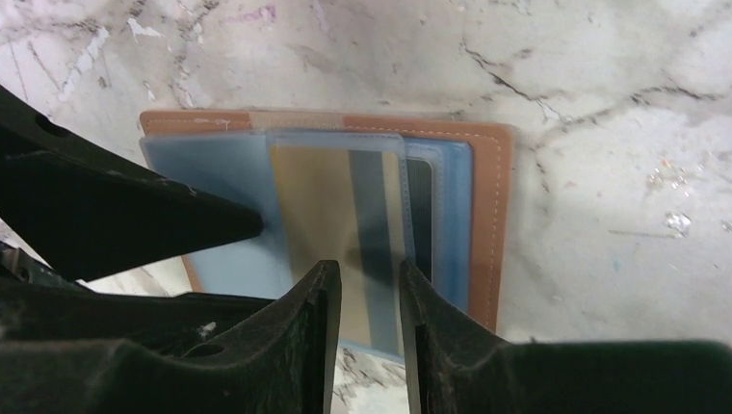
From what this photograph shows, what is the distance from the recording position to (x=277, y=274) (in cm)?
19.0

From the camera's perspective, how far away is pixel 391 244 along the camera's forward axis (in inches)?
6.12

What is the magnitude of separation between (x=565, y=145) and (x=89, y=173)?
0.482ft

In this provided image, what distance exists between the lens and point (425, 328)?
85mm

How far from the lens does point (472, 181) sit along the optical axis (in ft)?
0.45

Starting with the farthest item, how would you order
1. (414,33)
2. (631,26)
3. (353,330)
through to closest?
(353,330) → (414,33) → (631,26)

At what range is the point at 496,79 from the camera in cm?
12.5

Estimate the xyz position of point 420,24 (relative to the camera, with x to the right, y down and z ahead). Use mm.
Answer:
(17, -56, 129)

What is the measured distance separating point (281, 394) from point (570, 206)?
103 millimetres

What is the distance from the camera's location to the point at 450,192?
140 millimetres

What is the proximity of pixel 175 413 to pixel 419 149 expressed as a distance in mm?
112

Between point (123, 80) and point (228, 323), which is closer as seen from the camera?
point (228, 323)

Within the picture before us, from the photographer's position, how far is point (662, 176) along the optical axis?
4.50 inches

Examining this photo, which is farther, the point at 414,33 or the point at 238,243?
the point at 238,243

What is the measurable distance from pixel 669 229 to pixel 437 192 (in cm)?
7.0

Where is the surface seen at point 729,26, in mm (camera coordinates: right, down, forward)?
(88, -44, 97)

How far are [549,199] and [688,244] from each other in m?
0.04

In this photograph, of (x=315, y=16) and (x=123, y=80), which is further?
(x=123, y=80)

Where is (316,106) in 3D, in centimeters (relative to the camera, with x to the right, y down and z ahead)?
(-1.8, -3.7, 15.6)

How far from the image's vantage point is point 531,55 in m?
0.12

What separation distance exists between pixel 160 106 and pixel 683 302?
0.21m

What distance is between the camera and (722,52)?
0.10 m

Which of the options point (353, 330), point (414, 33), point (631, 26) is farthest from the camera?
point (353, 330)
